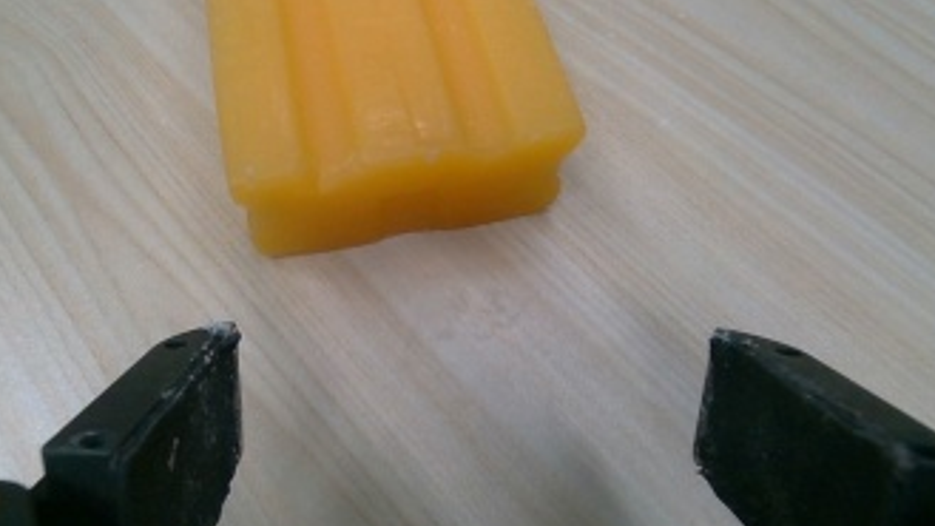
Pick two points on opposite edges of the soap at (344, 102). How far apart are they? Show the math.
True span ≈ 7.1 cm
Edges: (220, 116), (565, 78)
Span in pixels = √((565 - 220)² + (116 - 78)²) = 347 px
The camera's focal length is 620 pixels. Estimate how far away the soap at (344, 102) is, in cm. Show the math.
Depth = focal length × true span / span in pixels = 620 × 7.1 / 347 = 12.7 cm
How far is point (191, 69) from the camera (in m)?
0.164
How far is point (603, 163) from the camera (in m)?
0.156
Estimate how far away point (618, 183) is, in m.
0.154
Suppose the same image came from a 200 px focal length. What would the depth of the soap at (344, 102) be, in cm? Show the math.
Depth = focal length × true span / span in pixels = 200 × 7.1 / 347 = 4.1 cm
